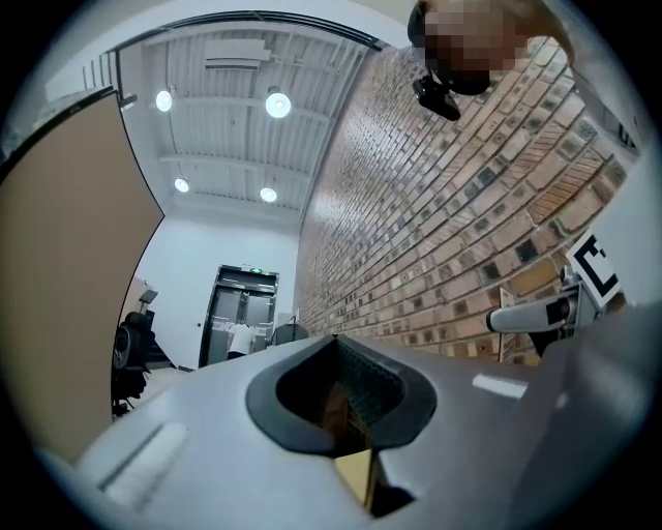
(1) Can you tell me which is farther away, the spot at pixel 419,167 or the spot at pixel 352,171?
a) the spot at pixel 419,167
b) the spot at pixel 352,171
Solution: b)
(2) How much further from the camera does the spot at pixel 292,146 appear to be than the spot at pixel 366,280?
a) 3.0 m
b) 0.8 m
c) 1.6 m
Solution: a)
(3) The spot at pixel 209,181 — depth?
a) 2.2 m
b) 1.1 m
c) 4.5 m
Solution: c)
(4) Which object lies further away from the lens, the spot at pixel 240,244 or the spot at pixel 192,308?
a) the spot at pixel 192,308
b) the spot at pixel 240,244
Solution: b)
(5) Please give distance of the spot at pixel 240,244 from the spot at pixel 352,171.
a) 4.8 m
b) 2.3 m
c) 9.7 m
d) 1.1 m
Solution: a)
